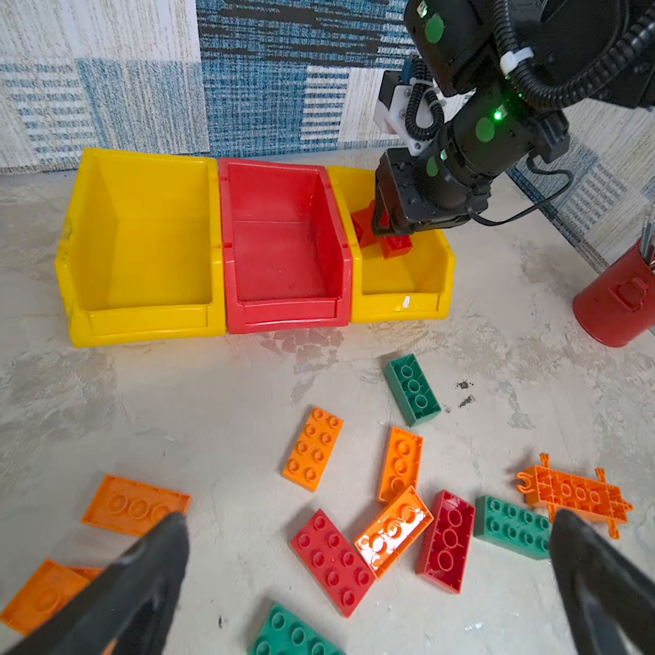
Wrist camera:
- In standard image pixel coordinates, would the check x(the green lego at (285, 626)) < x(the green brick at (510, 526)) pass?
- Yes.
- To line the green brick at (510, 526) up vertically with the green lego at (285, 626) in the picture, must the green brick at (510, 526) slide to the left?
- Yes.
